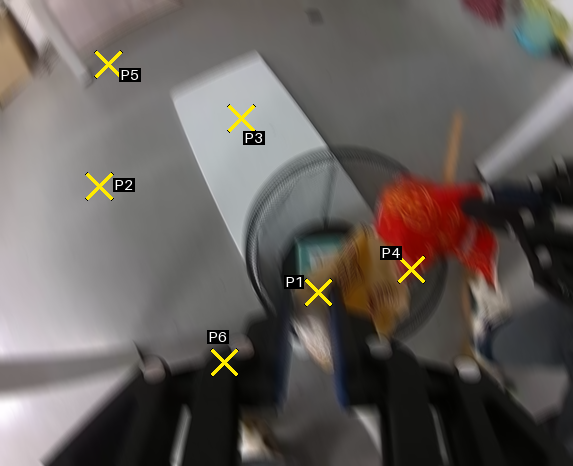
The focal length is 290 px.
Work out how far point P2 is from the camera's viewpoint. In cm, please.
about 71 cm
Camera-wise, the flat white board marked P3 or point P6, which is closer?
point P6
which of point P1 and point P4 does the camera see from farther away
point P4
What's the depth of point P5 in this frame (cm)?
about 86 cm
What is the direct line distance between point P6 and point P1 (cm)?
about 6 cm
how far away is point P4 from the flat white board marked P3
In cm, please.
about 67 cm
